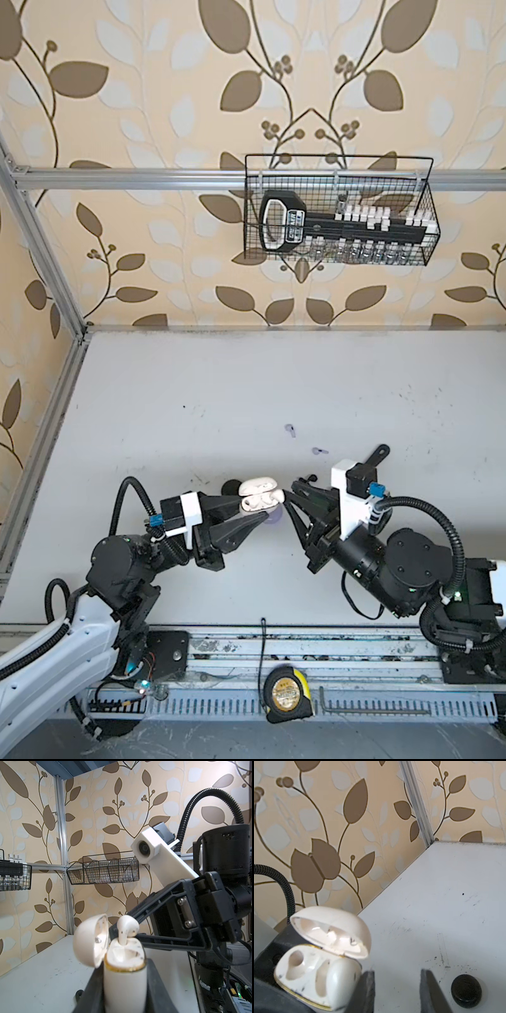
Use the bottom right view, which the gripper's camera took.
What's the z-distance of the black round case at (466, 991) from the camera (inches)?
Along the camera's viewing axis, the black round case at (466, 991) is 13.6 inches out.
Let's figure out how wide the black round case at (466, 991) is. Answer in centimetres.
The span of the black round case at (466, 991) from edge to edge is 4.9 centimetres.
